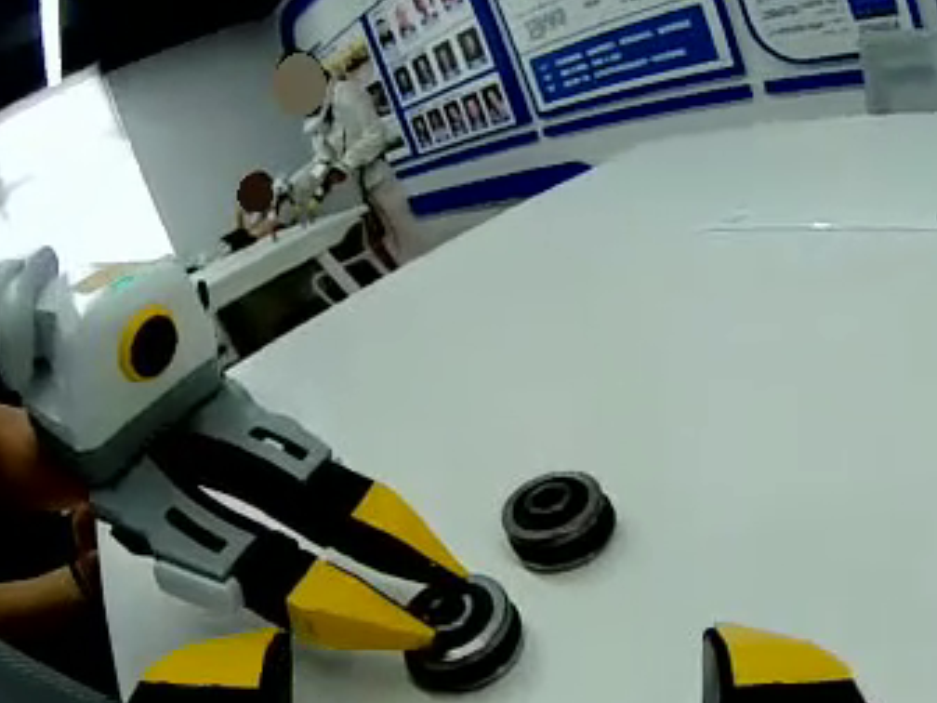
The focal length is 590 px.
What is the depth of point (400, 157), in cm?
371.4
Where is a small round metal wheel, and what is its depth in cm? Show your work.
Location: (556, 517)
Endpoints: (511, 545), (606, 497)
Size in the image = sqrt((606 - 511)^2 + (545 - 497)^2) = 106 px
Real size: about 4.0 cm
Distance = focal length * real size / size in the image = 590 * 4.0 / 106 = 22.3 cm
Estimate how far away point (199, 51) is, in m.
3.587
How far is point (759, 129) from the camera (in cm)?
93.8
